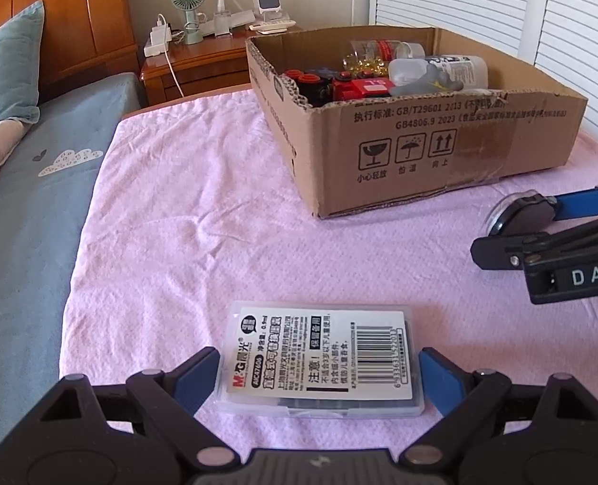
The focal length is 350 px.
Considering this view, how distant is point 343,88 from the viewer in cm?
27.9

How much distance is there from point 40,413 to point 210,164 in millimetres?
242

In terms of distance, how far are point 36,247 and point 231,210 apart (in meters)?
0.307

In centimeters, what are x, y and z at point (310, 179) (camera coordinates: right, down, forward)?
(0.6, -3.6, 20.0)

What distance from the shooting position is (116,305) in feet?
0.613

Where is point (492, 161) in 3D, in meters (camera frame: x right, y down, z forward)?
(0.139, -0.062, 0.226)

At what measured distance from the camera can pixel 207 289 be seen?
19.0 cm

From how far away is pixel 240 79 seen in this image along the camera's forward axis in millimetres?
843

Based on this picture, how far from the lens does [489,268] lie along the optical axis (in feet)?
0.563

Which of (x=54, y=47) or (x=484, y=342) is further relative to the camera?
(x=54, y=47)

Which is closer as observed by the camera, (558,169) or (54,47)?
(558,169)

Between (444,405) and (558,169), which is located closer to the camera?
(444,405)

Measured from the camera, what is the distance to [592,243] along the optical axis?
0.106 m

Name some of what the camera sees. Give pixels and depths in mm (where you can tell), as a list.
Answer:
- pink cloth [180, 234]: 222 mm
- flat clear plastic case [321, 360]

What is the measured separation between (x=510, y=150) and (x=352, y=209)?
13.2cm

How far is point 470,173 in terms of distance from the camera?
0.229m

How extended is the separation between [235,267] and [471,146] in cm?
17.1

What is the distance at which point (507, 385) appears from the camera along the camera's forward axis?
3.08 inches
